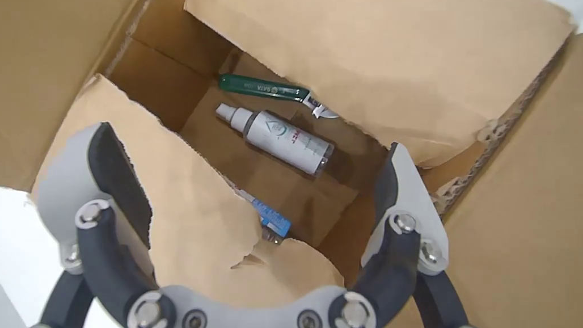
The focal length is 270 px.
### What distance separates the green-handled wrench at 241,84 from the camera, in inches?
Roughly 12.8 inches.

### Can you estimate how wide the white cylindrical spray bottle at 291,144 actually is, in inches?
Approximately 1.5 inches.

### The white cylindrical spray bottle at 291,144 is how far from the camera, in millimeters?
It's 284 millimeters away.

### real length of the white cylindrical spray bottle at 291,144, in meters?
Around 0.141 meters, longest side.

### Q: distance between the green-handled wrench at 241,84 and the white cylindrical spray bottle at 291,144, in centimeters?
I'd say 9.8 centimeters.

